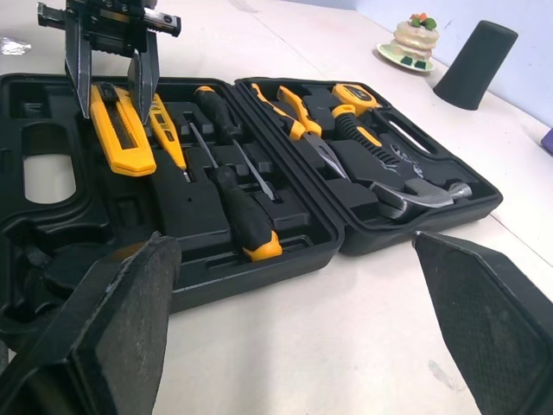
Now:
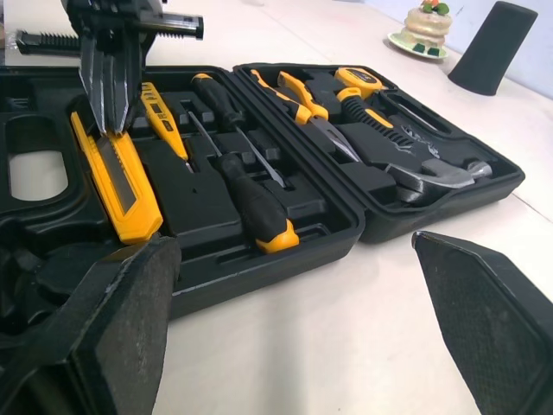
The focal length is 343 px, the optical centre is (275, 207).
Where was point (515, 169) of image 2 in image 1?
[494, 191]
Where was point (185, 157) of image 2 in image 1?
[183, 167]
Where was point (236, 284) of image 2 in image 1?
[221, 288]
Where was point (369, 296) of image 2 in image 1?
[343, 305]
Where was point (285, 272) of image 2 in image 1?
[267, 279]
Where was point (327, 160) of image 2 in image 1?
[315, 176]
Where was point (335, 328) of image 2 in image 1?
[310, 332]
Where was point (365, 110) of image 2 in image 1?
[357, 127]
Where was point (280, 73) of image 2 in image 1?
[279, 87]
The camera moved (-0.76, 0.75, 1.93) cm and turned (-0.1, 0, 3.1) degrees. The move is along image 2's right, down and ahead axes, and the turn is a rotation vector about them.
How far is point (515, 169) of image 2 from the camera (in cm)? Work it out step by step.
Match in image 1: (494, 191)
Lens distortion: small
Without the rotation = (494, 191) rotated by (0.1, 0, -3.1) degrees = (493, 179)
Parallax in x = 493 - 515 = -22 px
Pixels from centre = 493 - 275 = 218 px
Depth = (focal length × move right - pixels from centre × move ahead) / parallax = (343 × (-0.76) - 218 × 1.93) / (-22) = (-260.68 - 420.74) / (-22) = -681.42 / (-22) = 31.0 cm
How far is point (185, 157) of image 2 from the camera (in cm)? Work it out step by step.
Match in image 1: (183, 167)
Lens distortion: small
Without the rotation = (183, 167) rotated by (0.1, 0, -3.1) degrees = (181, 171)
Parallax in y = 171 - 157 = 14 px
Pixels from centre = 171 - 207 = -36 px
Depth = (focal length × move down - pixels from centre × move ahead) / parallax = (343 × 0.75 - (-36) × 1.93) / 14 = (257.25 - (-69.48)) / 14 = 326.73 / 14 = 23.3 cm
